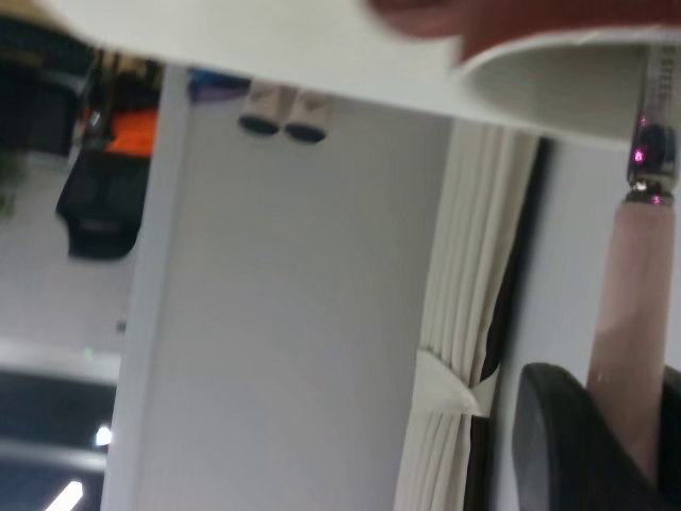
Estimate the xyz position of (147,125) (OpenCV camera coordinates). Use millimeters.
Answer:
(-912, -631, 2989)

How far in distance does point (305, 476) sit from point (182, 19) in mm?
1149

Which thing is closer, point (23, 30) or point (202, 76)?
point (202, 76)

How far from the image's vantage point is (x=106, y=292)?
345.3 cm

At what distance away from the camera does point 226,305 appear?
1.431 m

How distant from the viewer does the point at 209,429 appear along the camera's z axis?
56.41 inches

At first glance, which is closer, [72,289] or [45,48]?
[45,48]

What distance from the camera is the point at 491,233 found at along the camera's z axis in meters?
1.083

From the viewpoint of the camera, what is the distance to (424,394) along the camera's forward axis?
1201mm

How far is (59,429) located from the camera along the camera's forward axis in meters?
3.564

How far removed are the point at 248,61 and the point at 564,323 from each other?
56.6cm

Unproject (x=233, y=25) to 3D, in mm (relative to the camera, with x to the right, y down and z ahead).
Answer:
(-76, -159, 439)

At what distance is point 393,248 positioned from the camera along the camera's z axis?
139.0cm

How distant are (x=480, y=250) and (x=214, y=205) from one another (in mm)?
622

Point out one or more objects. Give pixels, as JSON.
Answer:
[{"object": "pink handle", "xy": [628, 308]}]

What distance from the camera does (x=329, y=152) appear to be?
1.399 meters

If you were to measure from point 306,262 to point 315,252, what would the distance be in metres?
0.028

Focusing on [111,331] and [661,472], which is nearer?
[661,472]
